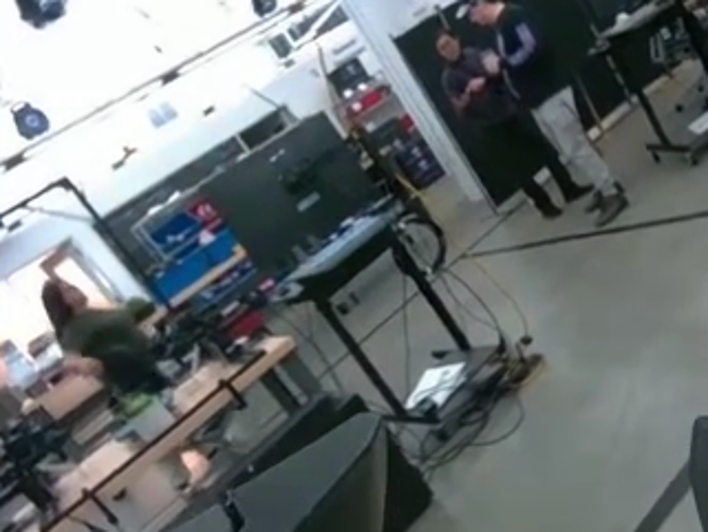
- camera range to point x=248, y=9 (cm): 563.2
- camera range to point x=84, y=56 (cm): 525.8
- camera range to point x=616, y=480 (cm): 235.5
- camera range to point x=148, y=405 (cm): 335.4
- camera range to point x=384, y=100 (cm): 592.0
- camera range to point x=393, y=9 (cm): 583.8
